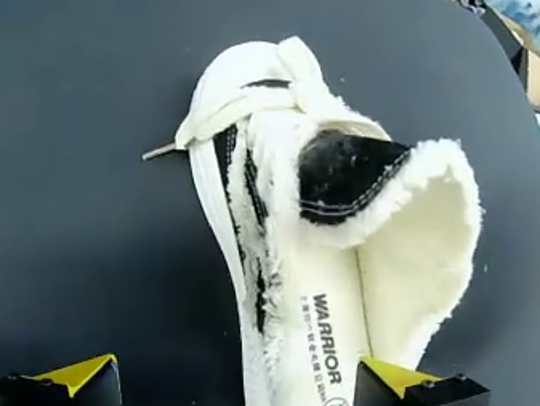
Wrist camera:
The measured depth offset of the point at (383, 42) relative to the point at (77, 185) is 14.3 centimetres.
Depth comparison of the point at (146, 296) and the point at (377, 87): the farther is the point at (377, 87).
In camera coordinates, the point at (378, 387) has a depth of 8.7 centimetres.
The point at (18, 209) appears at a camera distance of 15.9 centimetres.
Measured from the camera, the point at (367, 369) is 9.6 centimetres away.
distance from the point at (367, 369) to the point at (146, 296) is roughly 12.5 centimetres
